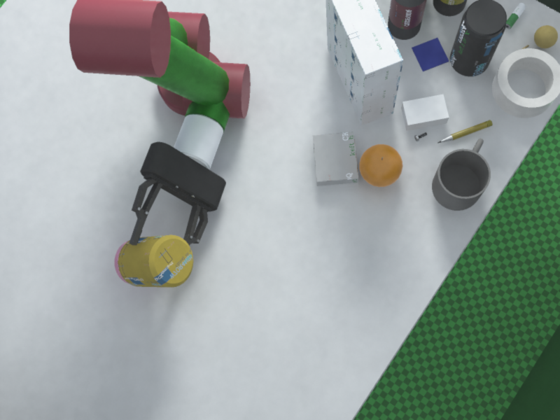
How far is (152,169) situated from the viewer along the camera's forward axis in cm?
113.5

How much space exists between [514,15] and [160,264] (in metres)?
0.765

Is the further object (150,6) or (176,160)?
(176,160)

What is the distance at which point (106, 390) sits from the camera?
3.914 ft

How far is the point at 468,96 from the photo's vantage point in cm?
126.6

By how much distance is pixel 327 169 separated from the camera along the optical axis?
1.227m

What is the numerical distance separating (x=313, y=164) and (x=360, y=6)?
0.957 feet

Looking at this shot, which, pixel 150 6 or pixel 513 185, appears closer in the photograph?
pixel 150 6

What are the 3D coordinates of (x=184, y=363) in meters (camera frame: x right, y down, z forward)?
(-0.159, 0.256, 1.193)

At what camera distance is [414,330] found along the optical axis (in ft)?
6.489

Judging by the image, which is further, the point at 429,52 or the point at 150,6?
the point at 429,52

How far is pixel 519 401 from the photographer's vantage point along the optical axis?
1.839 m

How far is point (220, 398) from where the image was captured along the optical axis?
1.175 m

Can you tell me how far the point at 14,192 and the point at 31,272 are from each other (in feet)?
0.503

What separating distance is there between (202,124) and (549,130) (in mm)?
1277

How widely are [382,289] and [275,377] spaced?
0.229 meters

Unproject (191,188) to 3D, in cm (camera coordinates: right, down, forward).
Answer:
(-14.5, -3.5, 117.6)

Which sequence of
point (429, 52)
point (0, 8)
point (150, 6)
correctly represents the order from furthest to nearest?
point (0, 8) → point (429, 52) → point (150, 6)

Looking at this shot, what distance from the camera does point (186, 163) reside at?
1173 mm

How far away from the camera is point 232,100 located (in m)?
1.211

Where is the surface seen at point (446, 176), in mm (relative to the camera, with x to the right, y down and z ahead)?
(285, -58, 1230)

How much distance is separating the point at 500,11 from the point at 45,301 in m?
0.895

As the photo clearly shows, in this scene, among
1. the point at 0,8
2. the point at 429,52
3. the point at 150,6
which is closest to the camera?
the point at 150,6
